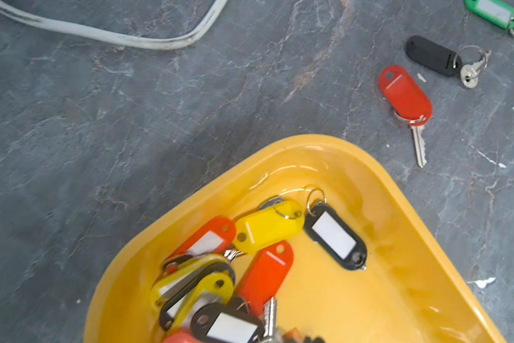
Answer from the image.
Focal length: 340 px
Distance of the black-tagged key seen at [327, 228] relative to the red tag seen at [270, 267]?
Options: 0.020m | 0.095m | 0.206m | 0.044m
0.044m
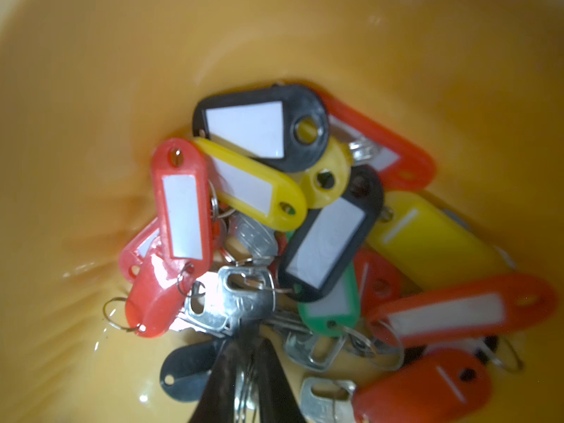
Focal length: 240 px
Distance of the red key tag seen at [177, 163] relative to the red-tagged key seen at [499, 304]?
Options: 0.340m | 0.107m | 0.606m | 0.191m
0.107m
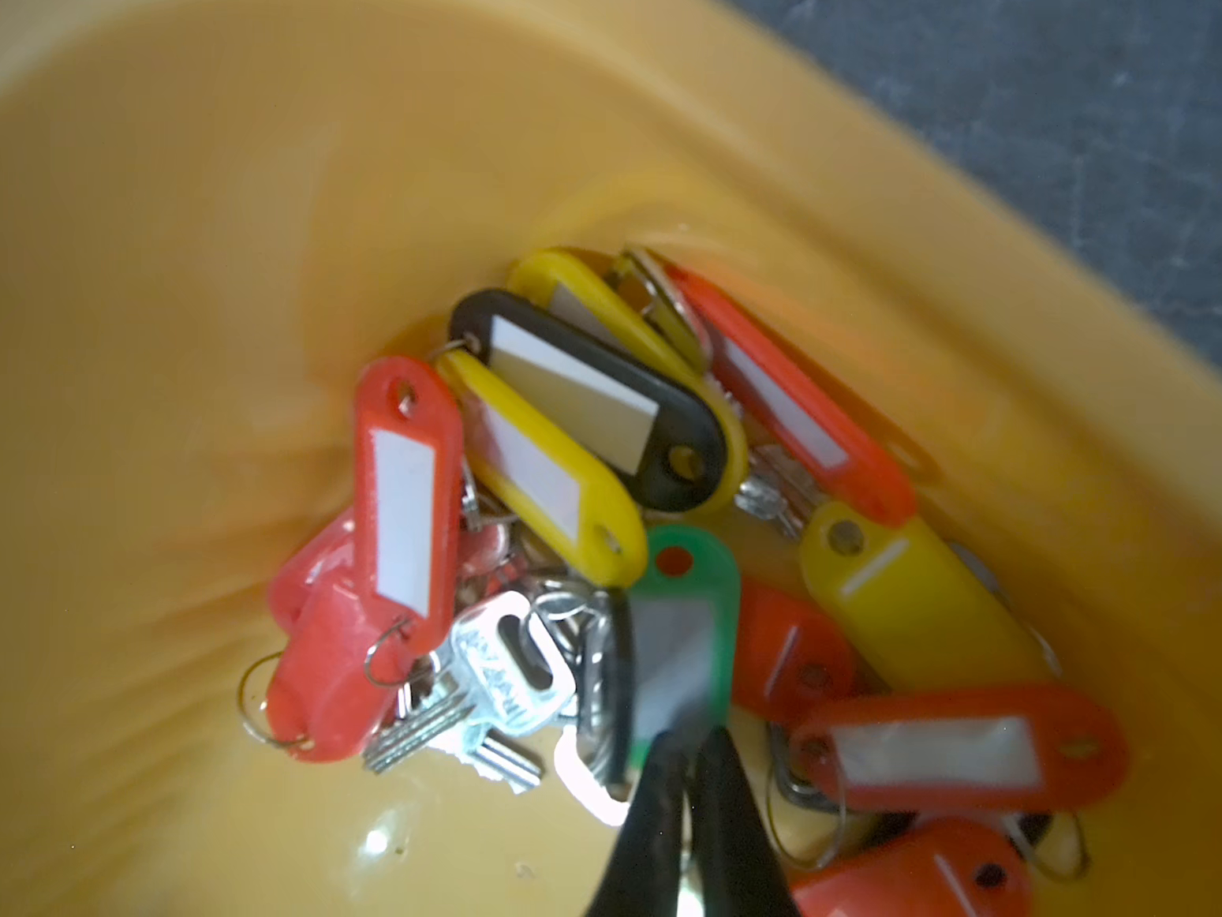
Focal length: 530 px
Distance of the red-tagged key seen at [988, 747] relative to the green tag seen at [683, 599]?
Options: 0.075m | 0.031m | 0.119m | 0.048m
0.048m
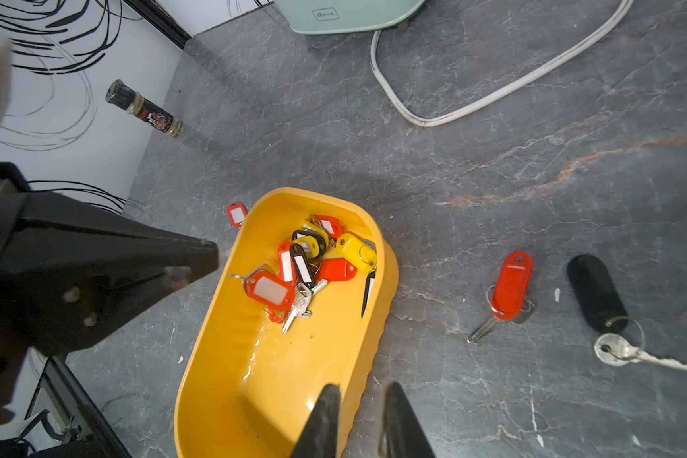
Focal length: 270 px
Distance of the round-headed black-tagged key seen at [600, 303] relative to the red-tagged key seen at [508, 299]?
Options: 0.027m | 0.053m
0.053m
